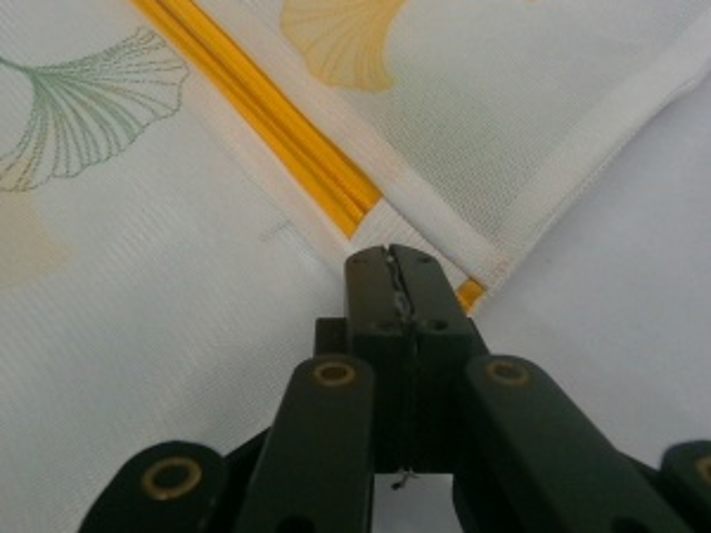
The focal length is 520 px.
Report the depth value at point (145, 283). Report lengths in centimeters. No need to be exact.

10

How far does point (36, 167) lie from the point of view of this shot in centimeters? No need to be exact.

12

Less than 20 centimetres from the camera: is that where point (240, 401) is? (Y/N)

Y

Point (72, 226) to point (259, 98), how far in centimeters? No need to be exact.

6

Work out how far point (285, 176) is from the camera's viewpoint. Report lengths in centimeters. No need to be exact.

11

Which is at less depth: point (584, 335) or point (259, 98)?

point (584, 335)

From the camera, how far is point (72, 226) in centimeters? No need to be exact.

11

